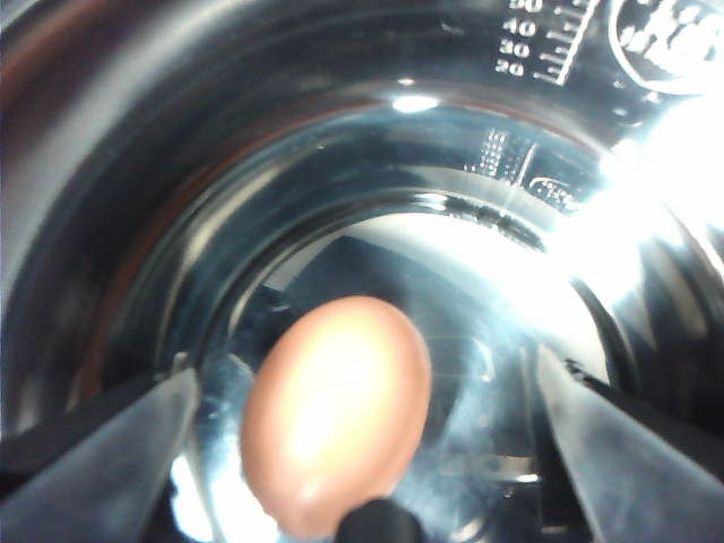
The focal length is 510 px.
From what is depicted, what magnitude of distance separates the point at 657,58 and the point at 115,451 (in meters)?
0.11

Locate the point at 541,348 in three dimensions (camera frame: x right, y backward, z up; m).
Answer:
(0.050, -0.149, -0.023)

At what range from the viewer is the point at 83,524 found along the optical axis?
0.05 m

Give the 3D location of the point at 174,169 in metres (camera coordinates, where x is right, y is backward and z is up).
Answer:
(-0.049, -0.128, 0.025)

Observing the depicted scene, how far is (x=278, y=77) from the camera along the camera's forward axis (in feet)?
0.39

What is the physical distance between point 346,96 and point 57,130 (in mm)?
64

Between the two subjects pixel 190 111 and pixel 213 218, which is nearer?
pixel 190 111

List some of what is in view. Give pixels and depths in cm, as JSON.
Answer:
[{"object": "brown egg", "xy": [336, 413], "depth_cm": 10.7}, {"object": "shiny pot", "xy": [339, 147], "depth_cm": 14.2}]

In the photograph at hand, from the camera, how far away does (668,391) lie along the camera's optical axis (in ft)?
0.44

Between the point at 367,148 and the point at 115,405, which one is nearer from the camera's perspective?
the point at 115,405

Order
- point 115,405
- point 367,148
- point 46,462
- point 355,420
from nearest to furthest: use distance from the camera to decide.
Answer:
point 46,462, point 115,405, point 355,420, point 367,148

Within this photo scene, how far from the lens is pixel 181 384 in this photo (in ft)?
0.33

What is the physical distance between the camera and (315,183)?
151 millimetres

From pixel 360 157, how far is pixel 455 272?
0.148ft

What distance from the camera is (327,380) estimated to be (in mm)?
110

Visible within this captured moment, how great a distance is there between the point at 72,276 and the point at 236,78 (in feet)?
0.20

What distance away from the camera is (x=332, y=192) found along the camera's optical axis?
156 mm

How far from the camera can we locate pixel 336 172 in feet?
0.49
